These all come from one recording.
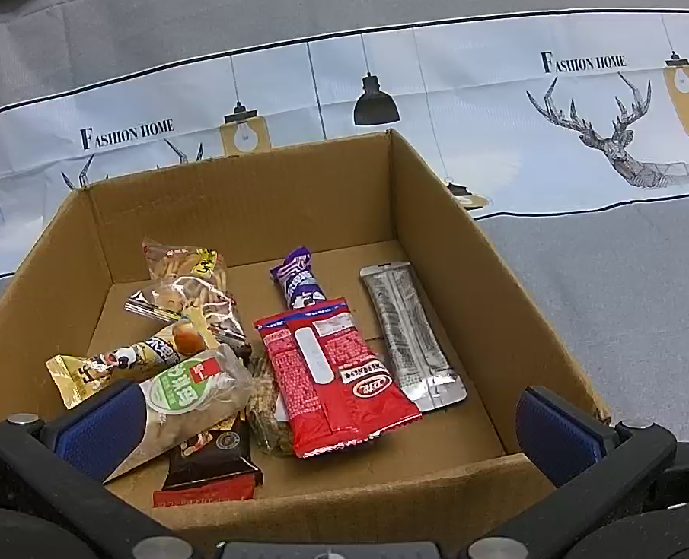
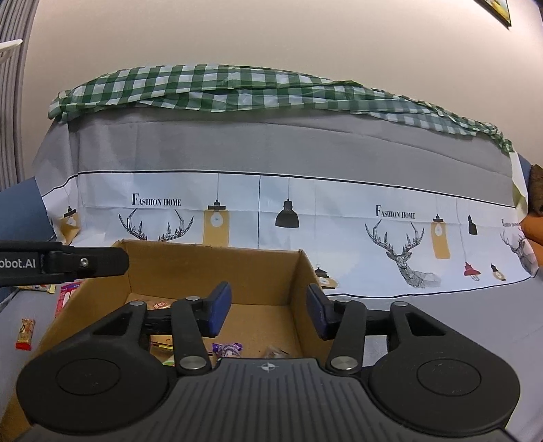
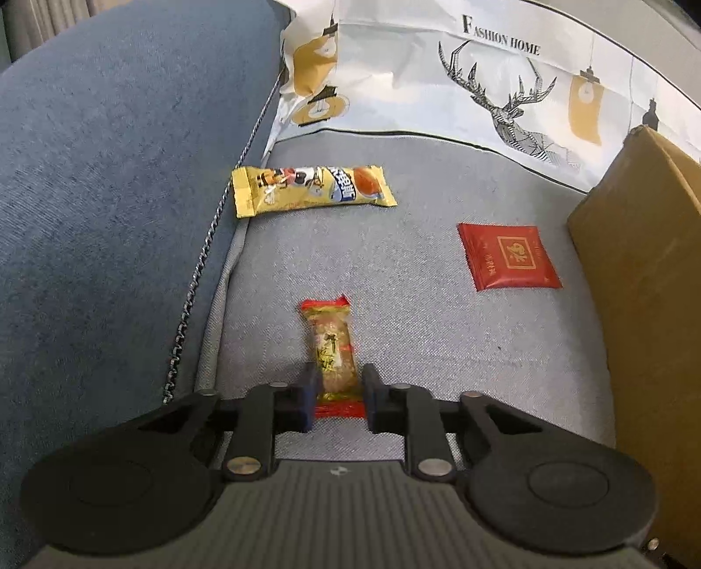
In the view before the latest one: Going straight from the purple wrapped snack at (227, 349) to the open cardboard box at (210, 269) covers 119 mm.
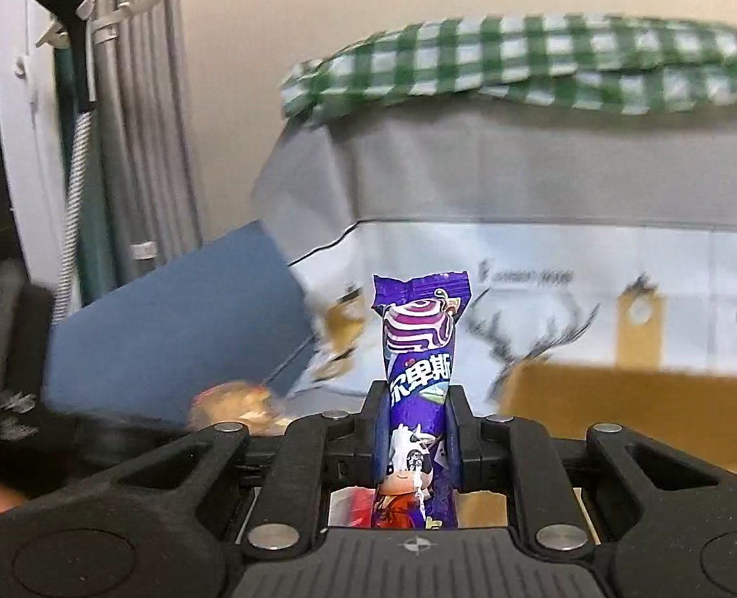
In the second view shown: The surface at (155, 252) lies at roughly 341 mm from the camera.
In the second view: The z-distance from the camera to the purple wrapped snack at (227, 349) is 288 mm.
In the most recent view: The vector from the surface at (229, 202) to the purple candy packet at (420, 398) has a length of 1009 mm.
